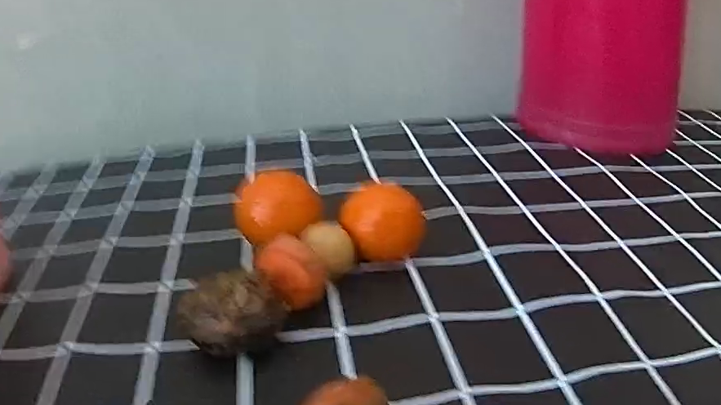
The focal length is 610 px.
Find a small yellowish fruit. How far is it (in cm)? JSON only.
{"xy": [331, 244], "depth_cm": 27.3}
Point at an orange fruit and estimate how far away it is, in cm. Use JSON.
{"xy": [381, 219], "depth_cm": 27.9}
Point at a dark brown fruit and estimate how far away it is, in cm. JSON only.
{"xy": [232, 314], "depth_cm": 22.8}
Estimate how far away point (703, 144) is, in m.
0.426
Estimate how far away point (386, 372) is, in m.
0.226
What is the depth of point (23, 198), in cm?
39.5
